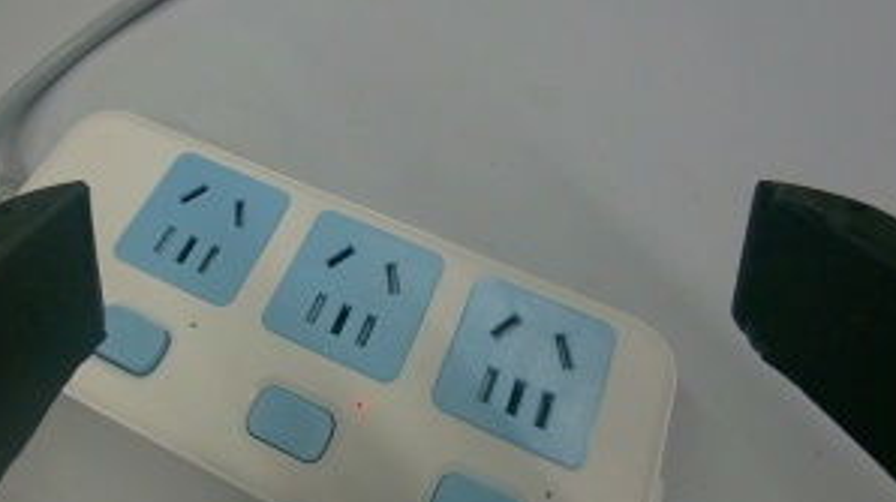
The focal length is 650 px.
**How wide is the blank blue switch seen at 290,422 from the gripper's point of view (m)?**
Approximately 0.01 m.

